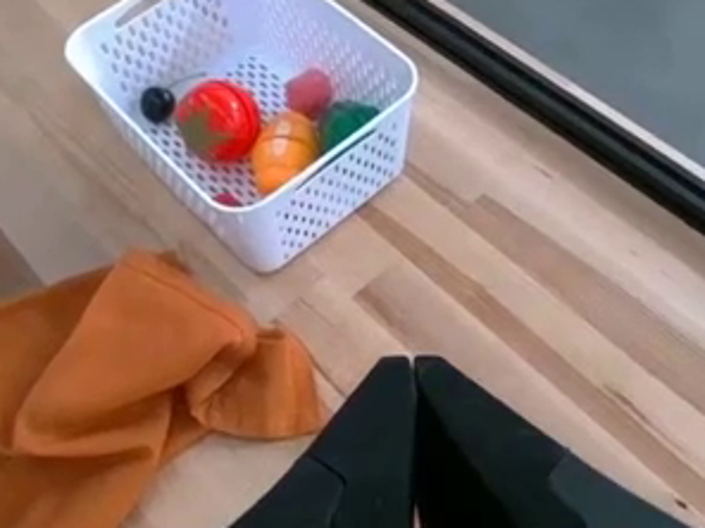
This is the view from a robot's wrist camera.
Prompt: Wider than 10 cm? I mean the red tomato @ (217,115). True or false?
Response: False.

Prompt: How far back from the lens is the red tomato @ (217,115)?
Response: 49.3 cm.

